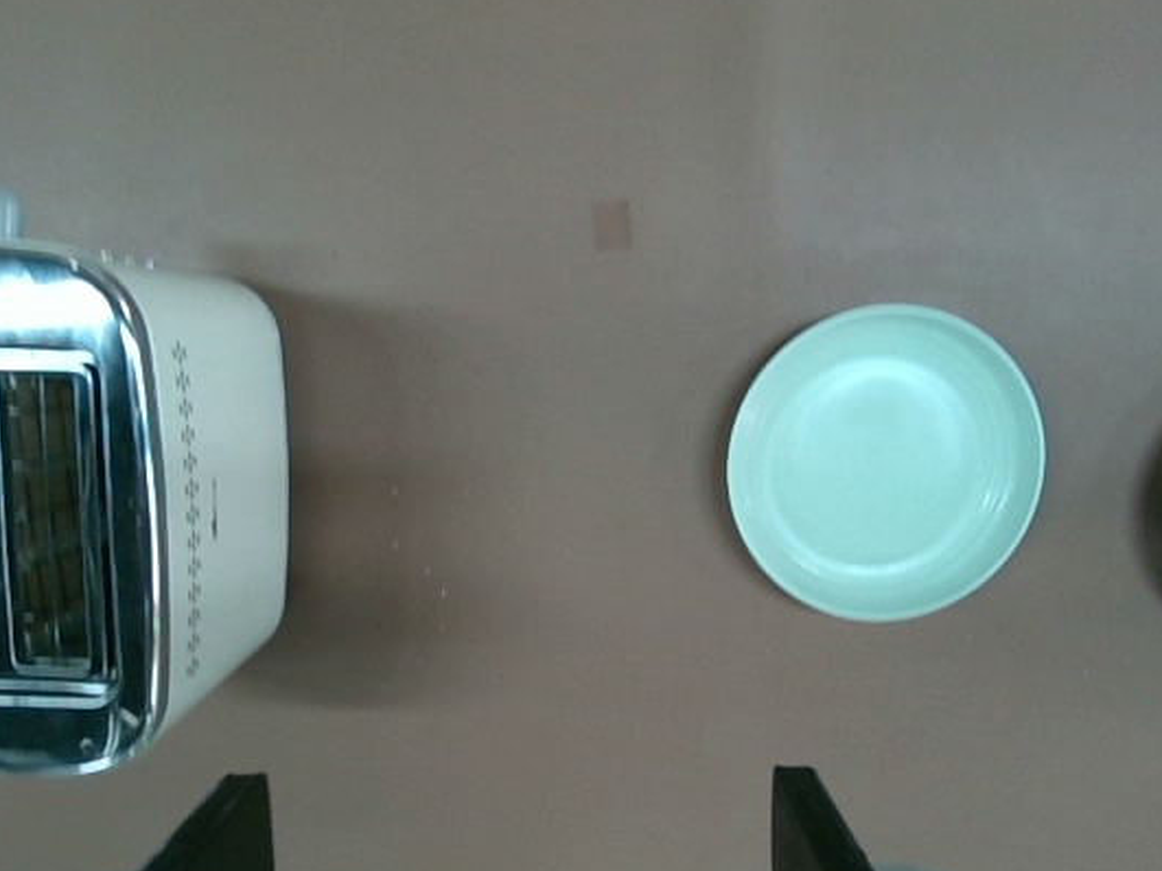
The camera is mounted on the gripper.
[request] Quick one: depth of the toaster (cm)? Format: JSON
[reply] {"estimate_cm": 37.2}
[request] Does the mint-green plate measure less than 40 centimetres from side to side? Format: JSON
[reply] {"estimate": true}
